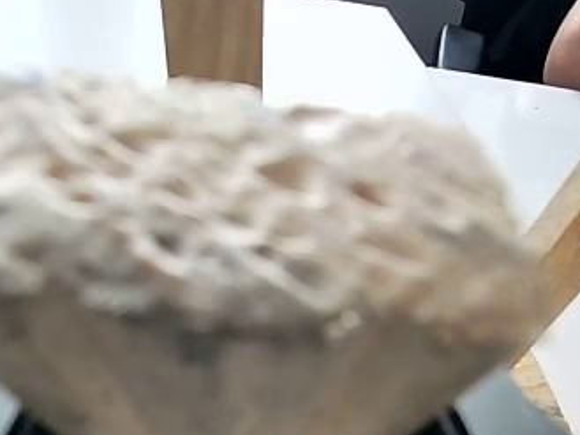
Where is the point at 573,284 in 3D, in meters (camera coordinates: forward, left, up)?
(0.248, -0.121, -0.030)

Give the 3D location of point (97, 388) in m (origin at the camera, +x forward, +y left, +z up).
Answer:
(0.051, 0.019, -0.017)

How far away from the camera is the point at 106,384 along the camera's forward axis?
0.165 ft

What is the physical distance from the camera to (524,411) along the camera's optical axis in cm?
6.7

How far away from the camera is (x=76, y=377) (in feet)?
0.16

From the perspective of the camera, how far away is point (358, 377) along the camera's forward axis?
54 millimetres

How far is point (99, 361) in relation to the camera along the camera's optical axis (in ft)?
0.16

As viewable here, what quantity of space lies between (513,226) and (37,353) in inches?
1.93

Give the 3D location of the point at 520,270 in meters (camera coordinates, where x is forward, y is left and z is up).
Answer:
(0.055, -0.022, -0.005)

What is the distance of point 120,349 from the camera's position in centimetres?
4.7

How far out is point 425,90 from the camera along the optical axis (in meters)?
0.63

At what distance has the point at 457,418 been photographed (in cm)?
6.5

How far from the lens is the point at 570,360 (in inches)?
14.34
